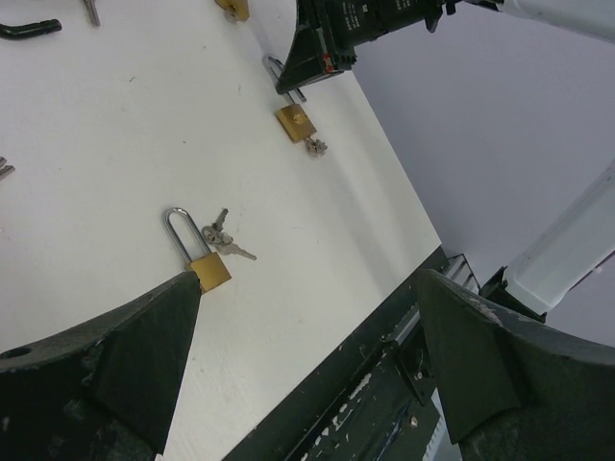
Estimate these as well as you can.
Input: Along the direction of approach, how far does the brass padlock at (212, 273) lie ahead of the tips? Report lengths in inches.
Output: about 3.2 inches
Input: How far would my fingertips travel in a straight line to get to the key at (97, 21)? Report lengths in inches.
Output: about 12.6 inches
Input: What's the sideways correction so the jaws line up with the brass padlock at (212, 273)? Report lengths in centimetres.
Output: left: 7.6 centimetres
